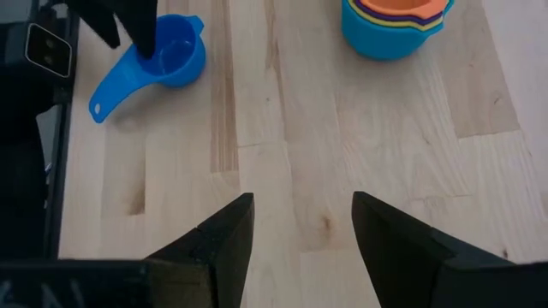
Question: If the blue cup at [175, 61] gets towed away from the middle of the image, which side goes first, left or right?
Answer: left

Question: Which image half, left or right, should the arm drop a lid in so it is on the other side from the part of the blue bowl at [383, 43]?
Answer: left

